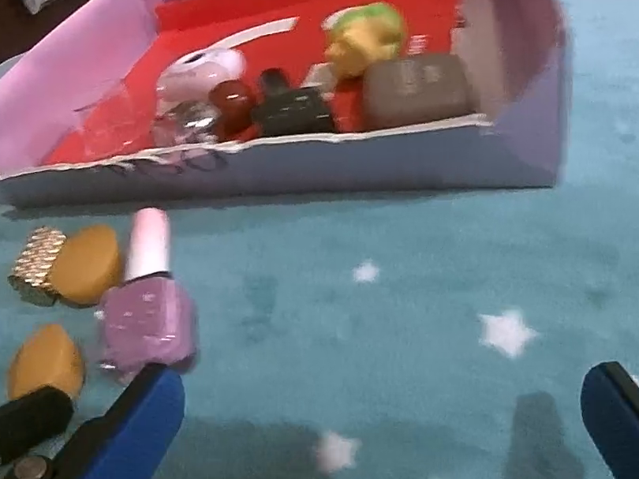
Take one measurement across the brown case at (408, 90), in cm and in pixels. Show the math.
Physical size: about 4.6 cm
Endpoints: (363, 98), (467, 81)
Size in the image = sqrt((467 - 363)^2 + (98 - 81)^2) = 105 px
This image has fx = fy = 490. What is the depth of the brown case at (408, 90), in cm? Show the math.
Distance = focal length * physical size / size in the image = 490 * 4.6 / 105 = 21.5 cm
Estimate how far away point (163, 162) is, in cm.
17.8
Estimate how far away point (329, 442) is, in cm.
13.0
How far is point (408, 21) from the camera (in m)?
0.287
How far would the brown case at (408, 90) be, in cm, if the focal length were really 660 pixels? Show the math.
Distance = focal length * physical size / size in the image = 660 * 4.6 / 105 = 28.9 cm
